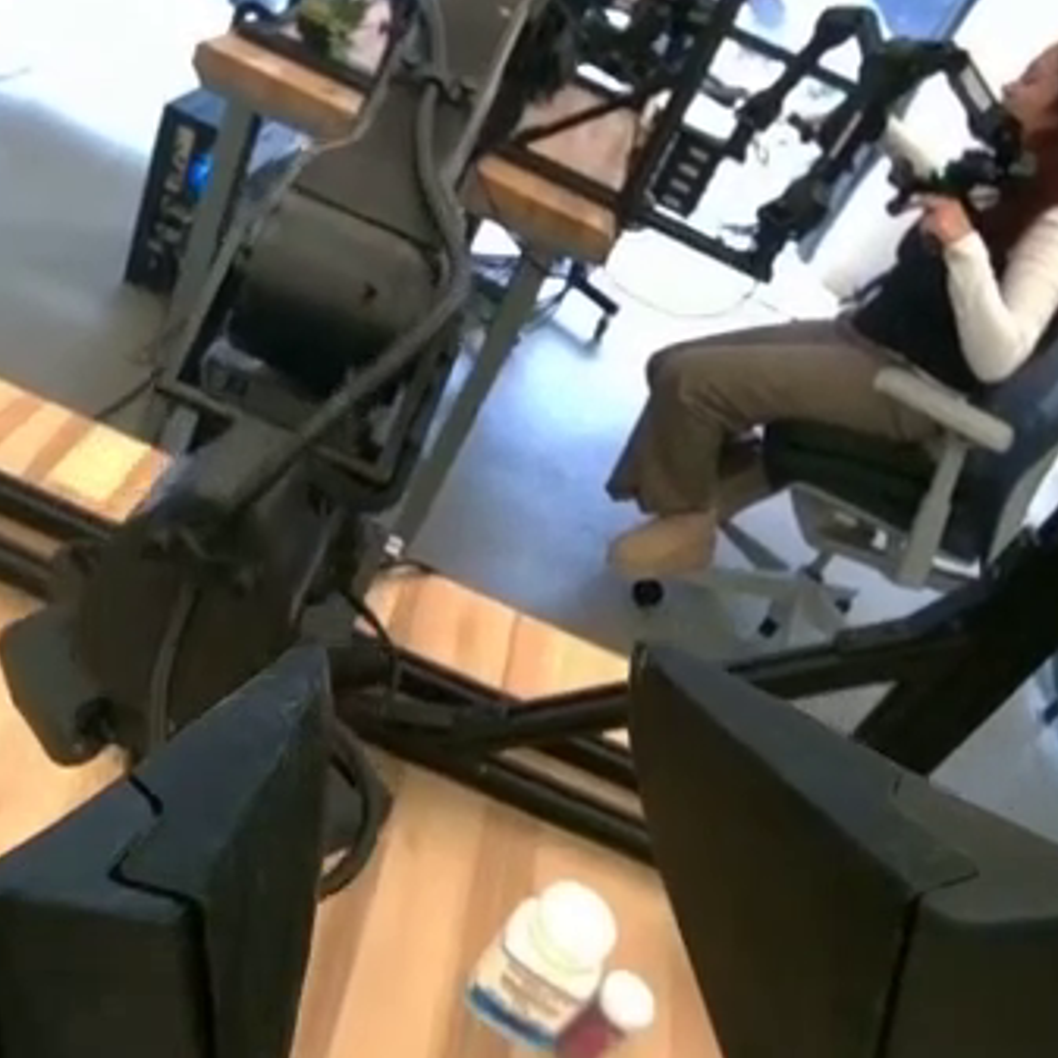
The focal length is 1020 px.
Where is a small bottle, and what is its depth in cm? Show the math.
Pixel: (541, 965)
Opposite edges: (504, 931), (590, 994)
Apparent size = sqrt((590 - 504)**2 + (994 - 931)**2) = 107 px
Physical size ~ 4.9 cm
Depth = focal length * physical size / apparent size = 1020 * 4.9 / 107 = 46.7 cm
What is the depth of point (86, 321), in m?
2.499
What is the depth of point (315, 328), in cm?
31.2
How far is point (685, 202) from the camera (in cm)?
197.1
